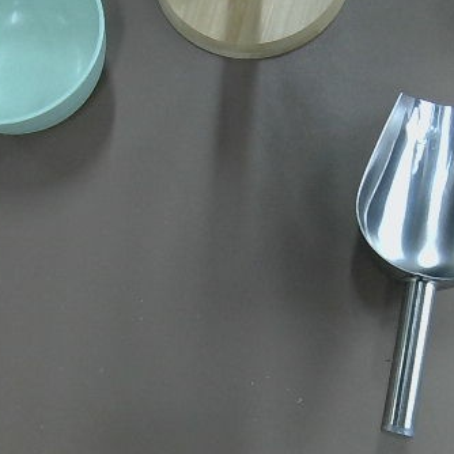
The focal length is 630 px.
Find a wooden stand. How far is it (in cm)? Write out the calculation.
Position in the image: (235, 11)
Edges: (163, 11), (337, 11)
Apparent span = 337 - 163 = 174 px
Physical span: about 12.9 cm
Distance from the camera = focal length * physical span / apparent span = 630 * 12.9 / 174 = 46.7 cm
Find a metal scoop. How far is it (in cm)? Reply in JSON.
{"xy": [435, 192], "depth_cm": 41.4}
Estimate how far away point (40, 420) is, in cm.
41.9
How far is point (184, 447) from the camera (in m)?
0.409
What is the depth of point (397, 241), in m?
0.402
